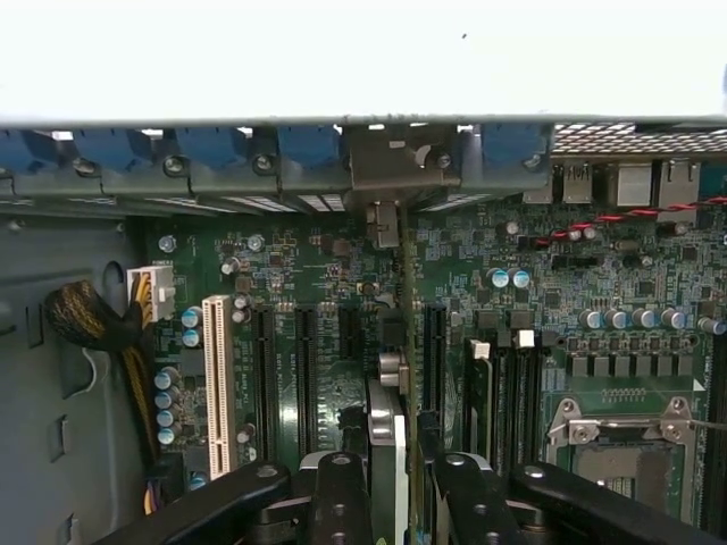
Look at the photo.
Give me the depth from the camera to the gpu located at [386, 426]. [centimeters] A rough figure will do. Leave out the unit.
14

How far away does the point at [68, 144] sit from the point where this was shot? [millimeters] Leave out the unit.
97

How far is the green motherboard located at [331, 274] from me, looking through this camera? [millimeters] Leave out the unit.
213

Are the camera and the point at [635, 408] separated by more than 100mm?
yep

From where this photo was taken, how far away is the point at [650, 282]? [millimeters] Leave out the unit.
216

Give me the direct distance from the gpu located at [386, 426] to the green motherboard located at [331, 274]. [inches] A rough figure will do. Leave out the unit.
4

